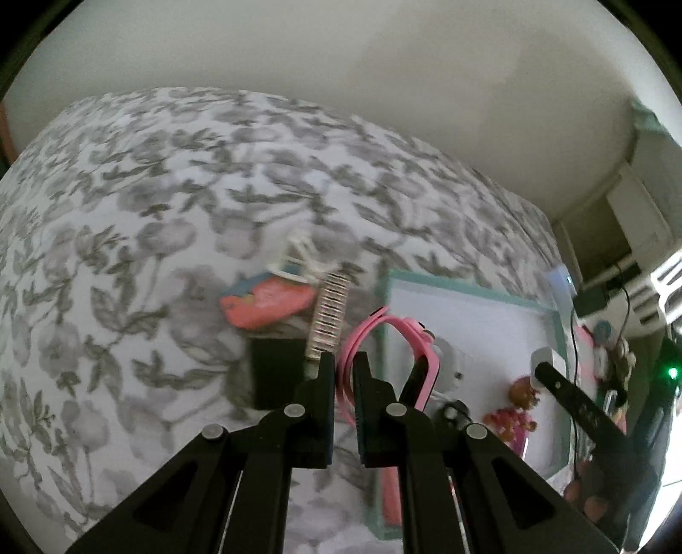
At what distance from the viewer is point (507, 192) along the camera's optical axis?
426mm

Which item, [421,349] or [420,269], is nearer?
[421,349]

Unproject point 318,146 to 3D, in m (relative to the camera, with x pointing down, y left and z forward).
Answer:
(-0.196, 0.029, 0.311)

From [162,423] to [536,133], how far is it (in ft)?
2.335

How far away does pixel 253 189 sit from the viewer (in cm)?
25.6

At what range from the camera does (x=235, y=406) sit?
6.84 inches

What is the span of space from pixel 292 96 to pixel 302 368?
18.23 inches

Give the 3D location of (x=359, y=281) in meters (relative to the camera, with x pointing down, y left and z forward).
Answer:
(-0.011, -0.018, 0.246)

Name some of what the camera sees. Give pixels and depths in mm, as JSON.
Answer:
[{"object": "pink watch", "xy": [409, 334], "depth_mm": 127}, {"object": "black block", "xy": [277, 370], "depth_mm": 168}, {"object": "teal tray", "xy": [468, 288], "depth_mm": 246}, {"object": "patterned bar", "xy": [330, 315], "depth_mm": 210}, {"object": "white clip", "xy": [302, 252], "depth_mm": 226}, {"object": "white watch", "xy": [448, 362], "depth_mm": 205}]

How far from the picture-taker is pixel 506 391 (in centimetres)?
23.8

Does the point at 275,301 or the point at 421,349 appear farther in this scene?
the point at 275,301

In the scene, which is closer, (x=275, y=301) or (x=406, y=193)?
(x=275, y=301)

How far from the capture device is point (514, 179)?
17.70 inches

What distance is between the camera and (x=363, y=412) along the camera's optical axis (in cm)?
8.3

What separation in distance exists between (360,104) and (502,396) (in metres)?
0.502

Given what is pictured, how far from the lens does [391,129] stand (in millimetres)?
383

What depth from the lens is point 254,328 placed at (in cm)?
20.1

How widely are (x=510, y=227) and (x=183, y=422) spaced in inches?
20.03
